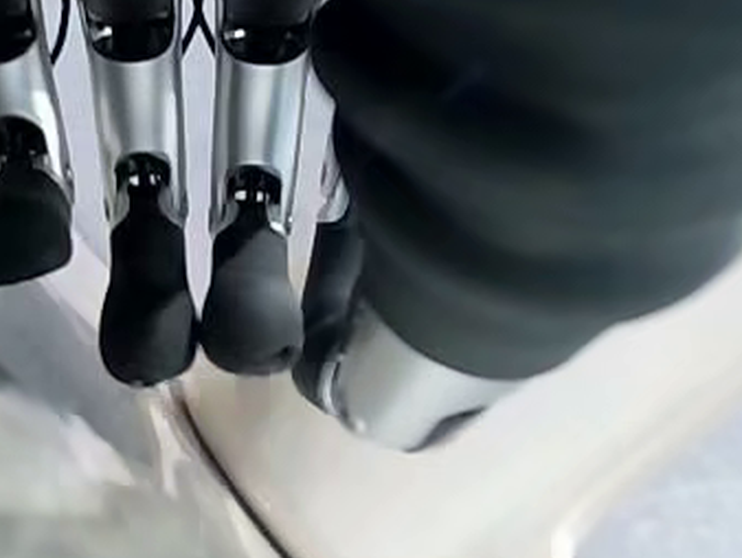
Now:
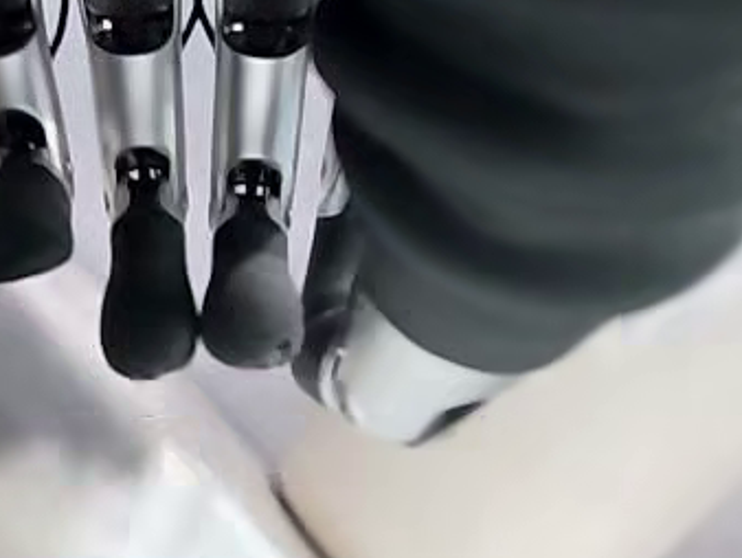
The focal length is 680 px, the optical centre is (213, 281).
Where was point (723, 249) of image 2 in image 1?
on the gripper
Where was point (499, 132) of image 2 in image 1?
on the gripper
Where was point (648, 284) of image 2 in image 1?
on the gripper
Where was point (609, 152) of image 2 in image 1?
on the gripper
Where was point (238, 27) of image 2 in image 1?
on the gripper
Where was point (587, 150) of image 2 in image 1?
on the gripper
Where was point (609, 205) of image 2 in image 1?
on the gripper
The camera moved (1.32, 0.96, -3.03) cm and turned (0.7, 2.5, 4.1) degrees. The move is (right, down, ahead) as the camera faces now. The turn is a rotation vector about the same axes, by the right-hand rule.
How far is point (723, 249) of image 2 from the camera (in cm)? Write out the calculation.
Match in image 1: it moves with the camera, so can't triangulate
Depth ≈ 6.8 cm
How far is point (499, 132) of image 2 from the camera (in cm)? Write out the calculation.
Match in image 1: it moves with the camera, so can't triangulate
Depth ≈ 6.3 cm
